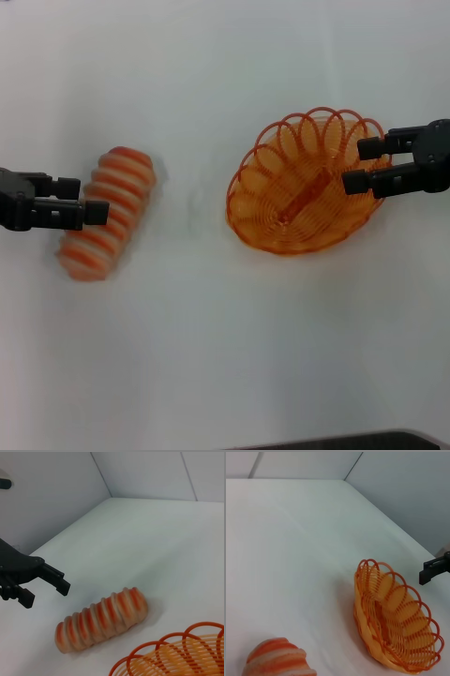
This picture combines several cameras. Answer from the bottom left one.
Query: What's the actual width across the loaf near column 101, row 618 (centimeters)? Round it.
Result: 6 cm
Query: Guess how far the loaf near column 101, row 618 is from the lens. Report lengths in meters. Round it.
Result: 0.40 m
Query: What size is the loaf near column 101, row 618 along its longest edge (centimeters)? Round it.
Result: 15 cm
